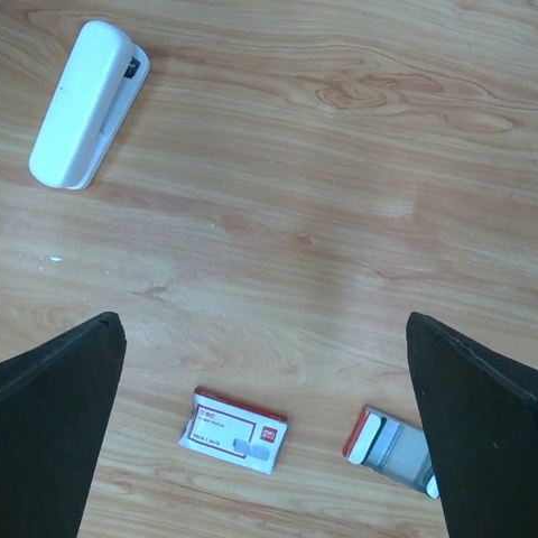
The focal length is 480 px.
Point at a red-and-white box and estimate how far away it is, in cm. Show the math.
Pixel: (235, 432)
Edges: (192, 417), (280, 446)
Apparent size = √((280 - 192)² + (446 - 417)²) = 93 px
Real size ≈ 6.4 cm
Distance = focal length · real size / apparent size = 480 · 6.4 / 93 = 33.0 cm
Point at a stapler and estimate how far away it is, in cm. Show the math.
Pixel: (107, 66)
Edges: (52, 186), (123, 32)
Apparent size = √((123 - 52)² + (186 - 32)²) = 170 px
Real size ≈ 10.2 cm
Distance = focal length · real size / apparent size = 480 · 10.2 / 170 = 28.8 cm
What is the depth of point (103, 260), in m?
0.339
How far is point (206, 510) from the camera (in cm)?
34.7
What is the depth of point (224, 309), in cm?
33.6
